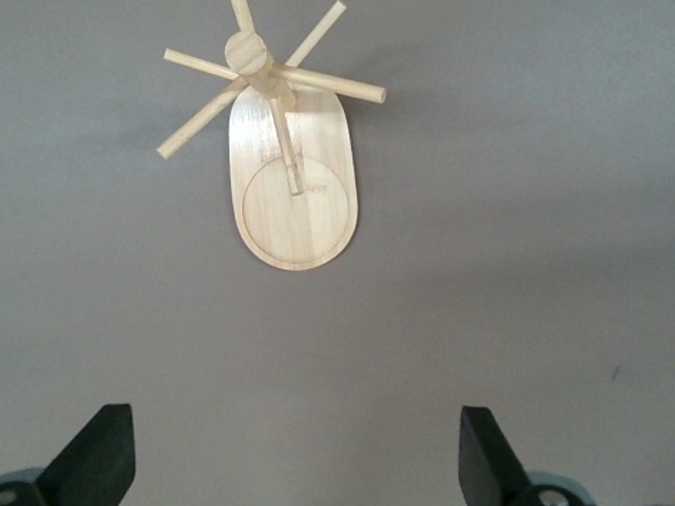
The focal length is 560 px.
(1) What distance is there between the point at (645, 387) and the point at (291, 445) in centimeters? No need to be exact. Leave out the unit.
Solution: 42
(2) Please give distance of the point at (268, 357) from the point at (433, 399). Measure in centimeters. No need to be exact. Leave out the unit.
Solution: 20
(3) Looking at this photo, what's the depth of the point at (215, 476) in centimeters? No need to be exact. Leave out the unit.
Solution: 67
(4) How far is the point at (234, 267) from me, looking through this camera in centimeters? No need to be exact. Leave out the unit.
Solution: 63
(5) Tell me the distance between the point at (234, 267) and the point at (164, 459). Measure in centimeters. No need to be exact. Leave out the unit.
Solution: 25
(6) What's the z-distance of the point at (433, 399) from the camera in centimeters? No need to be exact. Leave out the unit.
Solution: 66
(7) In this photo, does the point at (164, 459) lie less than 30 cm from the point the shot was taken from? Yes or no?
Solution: No
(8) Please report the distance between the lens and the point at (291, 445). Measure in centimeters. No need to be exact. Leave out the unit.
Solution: 67
